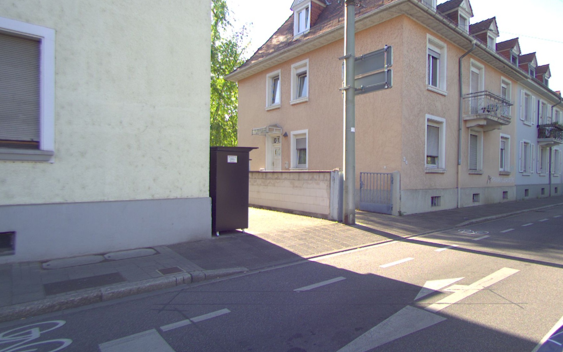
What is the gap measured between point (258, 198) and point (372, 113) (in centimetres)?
557

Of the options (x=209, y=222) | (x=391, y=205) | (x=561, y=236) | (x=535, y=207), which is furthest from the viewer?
(x=535, y=207)

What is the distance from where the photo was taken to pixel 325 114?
14995 millimetres

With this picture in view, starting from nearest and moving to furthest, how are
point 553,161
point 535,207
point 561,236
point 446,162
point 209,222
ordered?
point 209,222
point 561,236
point 446,162
point 535,207
point 553,161

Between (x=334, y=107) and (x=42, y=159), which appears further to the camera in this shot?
(x=334, y=107)

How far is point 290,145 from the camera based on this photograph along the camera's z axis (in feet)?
55.8

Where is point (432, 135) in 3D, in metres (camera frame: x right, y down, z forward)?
(6.39, -1.66, 13.73)

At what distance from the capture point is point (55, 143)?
557 cm

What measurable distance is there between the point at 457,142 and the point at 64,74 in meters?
14.7

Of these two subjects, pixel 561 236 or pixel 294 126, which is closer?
pixel 561 236

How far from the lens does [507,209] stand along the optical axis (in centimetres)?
1409

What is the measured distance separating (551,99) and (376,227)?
24509 mm

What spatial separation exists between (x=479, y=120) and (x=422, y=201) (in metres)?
5.52

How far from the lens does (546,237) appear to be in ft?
27.1

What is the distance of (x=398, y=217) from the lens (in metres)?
11.2

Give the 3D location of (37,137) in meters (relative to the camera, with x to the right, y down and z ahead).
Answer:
(-4.01, -0.61, 5.56)

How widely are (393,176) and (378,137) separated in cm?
173

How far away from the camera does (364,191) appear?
13137 mm

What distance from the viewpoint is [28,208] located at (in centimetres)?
532

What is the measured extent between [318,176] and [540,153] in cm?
2109

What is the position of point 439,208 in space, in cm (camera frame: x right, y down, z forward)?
(660, 131, 1361)

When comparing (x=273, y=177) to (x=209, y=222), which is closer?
(x=209, y=222)

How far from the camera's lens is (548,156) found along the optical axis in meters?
24.2
